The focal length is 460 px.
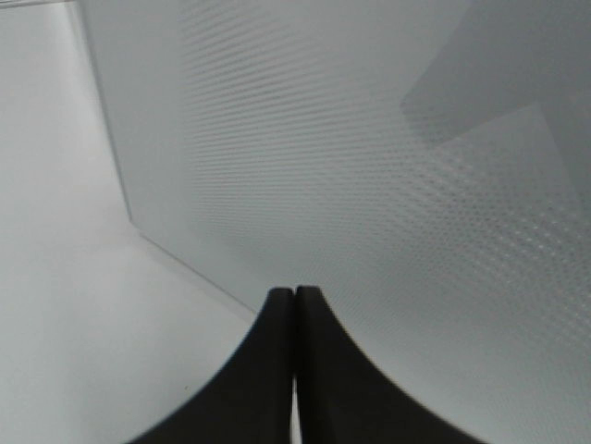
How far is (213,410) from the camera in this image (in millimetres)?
68

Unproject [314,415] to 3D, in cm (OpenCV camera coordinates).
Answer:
(0.3, 2.8, 6.9)

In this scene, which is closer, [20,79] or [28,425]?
[28,425]

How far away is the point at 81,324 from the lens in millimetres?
277

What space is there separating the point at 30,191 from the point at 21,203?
10 mm

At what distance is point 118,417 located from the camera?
10.15 inches

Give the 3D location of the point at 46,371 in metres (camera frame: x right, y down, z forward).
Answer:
(-0.140, 0.084, 0.262)

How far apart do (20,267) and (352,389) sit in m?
0.279

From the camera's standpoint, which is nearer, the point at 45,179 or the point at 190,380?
the point at 190,380

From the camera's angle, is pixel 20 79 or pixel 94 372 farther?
pixel 20 79

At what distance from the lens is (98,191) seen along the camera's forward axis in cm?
32.1

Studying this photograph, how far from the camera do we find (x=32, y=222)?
0.302 m

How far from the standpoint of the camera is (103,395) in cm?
26.2

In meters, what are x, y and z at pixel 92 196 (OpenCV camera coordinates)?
(-0.142, -0.018, 0.319)

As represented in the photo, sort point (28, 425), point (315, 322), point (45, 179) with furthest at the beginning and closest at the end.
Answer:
1. point (45, 179)
2. point (28, 425)
3. point (315, 322)

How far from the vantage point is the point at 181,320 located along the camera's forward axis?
28.9 cm

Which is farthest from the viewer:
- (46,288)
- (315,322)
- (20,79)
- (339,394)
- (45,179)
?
(20,79)

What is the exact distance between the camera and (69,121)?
1.132 ft

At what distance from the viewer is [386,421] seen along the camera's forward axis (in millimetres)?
65

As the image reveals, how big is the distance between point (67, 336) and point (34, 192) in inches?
4.12

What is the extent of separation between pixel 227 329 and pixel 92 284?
90 millimetres

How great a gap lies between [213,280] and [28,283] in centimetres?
11.1
